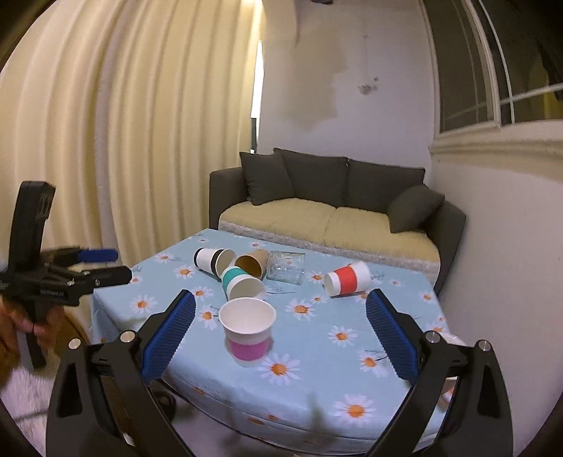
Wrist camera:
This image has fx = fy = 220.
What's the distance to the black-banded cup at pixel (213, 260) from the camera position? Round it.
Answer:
47 centimeters.
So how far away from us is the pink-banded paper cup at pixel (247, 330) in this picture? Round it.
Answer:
26 centimeters.
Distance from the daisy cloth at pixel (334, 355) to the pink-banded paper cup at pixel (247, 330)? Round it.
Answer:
16 centimeters.
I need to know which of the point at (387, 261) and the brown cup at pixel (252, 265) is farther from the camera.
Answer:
The point at (387, 261).
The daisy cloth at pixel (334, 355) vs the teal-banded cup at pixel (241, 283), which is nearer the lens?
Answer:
The daisy cloth.
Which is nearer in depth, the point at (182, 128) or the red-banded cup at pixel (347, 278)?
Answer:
The red-banded cup at pixel (347, 278).
